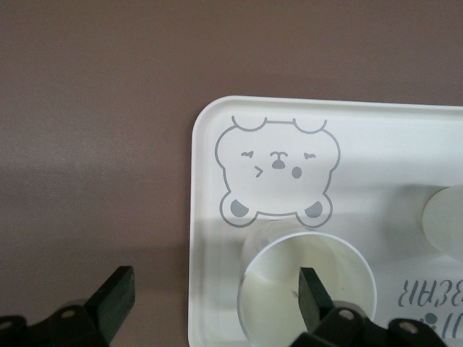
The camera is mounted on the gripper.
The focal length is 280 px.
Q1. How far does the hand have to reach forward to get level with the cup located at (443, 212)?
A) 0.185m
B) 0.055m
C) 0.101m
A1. B

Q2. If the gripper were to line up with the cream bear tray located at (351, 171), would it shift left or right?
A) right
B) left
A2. A

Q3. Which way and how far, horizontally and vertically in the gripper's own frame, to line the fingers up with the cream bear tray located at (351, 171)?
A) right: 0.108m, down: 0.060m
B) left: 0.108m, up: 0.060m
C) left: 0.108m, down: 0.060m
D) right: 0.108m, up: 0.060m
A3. D

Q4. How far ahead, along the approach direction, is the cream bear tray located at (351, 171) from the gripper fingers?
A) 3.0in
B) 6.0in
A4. A

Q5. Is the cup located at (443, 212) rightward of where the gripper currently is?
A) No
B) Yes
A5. B

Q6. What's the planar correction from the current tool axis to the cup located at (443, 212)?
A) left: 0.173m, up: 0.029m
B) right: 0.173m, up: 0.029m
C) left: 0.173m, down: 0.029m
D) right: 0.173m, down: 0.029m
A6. B

